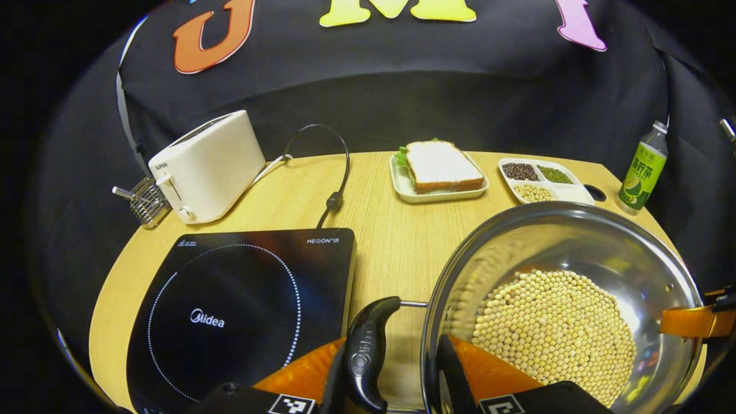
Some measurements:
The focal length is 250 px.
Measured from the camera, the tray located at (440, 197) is 0.32 meters away.
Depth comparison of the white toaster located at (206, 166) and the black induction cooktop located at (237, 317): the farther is the white toaster.
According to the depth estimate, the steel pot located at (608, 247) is 0.14 meters from the camera.
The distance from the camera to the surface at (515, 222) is 0.16 meters.
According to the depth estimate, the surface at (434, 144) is 0.40 meters from the camera.
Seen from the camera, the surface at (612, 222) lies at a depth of 0.14 meters.
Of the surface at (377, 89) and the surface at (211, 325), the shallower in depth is the surface at (211, 325).
